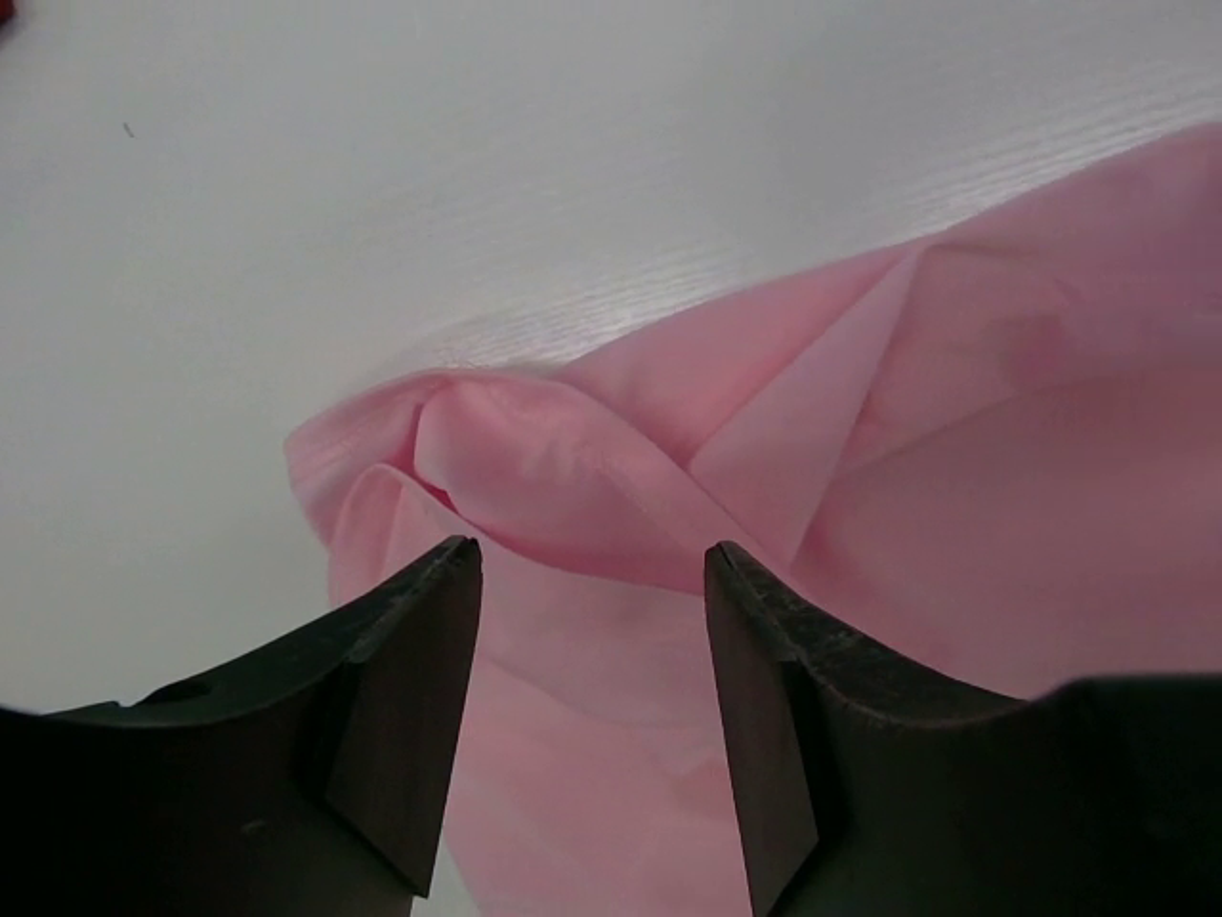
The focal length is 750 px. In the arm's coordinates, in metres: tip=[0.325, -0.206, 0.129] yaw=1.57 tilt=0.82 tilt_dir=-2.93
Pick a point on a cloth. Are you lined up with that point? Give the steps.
Cloth: pixel (957, 428)
Spot straight below the gripper: (666, 489)
Offset right in the picture ~ 0.091 m
Offset up in the picture ~ 0.020 m
Picture right, in the arm's axes = (cos(yaw), sin(yaw)) = (cos(1.57), sin(1.57)) = (0.001, 1.000)
Picture up, in the arm's axes = (-sin(yaw), cos(yaw)) = (-1.000, 0.001)
Move = offset right * picture right + offset up * picture up = 0.091 * (0.001, 1.000) + 0.020 * (-1.000, 0.001) = (-0.020, 0.091) m
Goal = tip + move = (0.325, -0.206) + (-0.020, 0.091) = (0.305, -0.115) m
Distance to move = sqrt((-0.020)**2 + 0.091**2) = 0.093 m
Lined up (within 0.02 m)? 0.093 >= 0.02, so no
